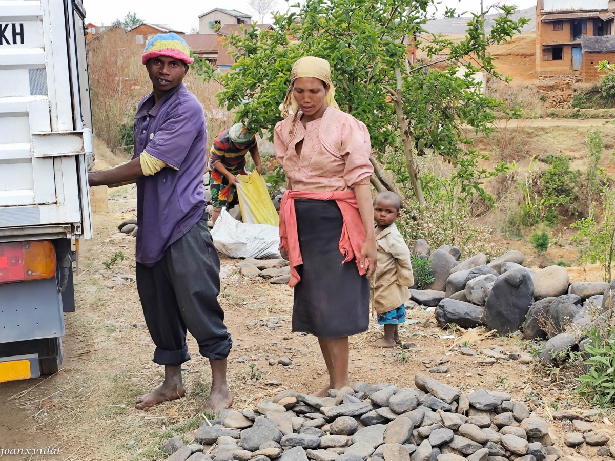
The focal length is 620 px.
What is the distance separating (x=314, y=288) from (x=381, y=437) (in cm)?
79

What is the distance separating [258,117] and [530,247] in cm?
776

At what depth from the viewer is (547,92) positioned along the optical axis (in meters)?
26.5

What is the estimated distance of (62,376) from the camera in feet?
12.6

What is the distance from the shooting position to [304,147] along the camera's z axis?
2.97 meters

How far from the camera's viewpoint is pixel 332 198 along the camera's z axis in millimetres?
2955

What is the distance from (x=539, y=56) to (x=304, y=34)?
1068 inches

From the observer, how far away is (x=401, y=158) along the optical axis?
24.9 feet

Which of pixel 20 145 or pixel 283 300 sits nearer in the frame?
pixel 20 145

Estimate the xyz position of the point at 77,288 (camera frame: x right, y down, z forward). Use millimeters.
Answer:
(-2154, 544, 5828)

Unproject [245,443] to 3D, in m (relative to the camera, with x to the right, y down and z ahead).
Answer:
(-0.25, 0.87, 2.54)

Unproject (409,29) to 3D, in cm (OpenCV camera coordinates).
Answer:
(103, -202, 626)

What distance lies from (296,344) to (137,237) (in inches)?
64.4

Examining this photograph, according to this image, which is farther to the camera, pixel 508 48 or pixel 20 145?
pixel 508 48

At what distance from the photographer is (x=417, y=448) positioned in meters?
2.47

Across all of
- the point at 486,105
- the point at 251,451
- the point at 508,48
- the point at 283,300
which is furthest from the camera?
the point at 508,48

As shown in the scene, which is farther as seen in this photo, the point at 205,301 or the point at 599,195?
the point at 599,195

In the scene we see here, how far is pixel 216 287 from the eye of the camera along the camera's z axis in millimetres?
3102

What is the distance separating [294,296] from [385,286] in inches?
37.2

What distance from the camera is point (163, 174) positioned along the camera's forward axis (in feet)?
9.68

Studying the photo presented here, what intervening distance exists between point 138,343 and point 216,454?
210 centimetres

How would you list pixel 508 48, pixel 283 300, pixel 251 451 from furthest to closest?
pixel 508 48 → pixel 283 300 → pixel 251 451

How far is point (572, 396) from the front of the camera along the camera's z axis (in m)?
3.21
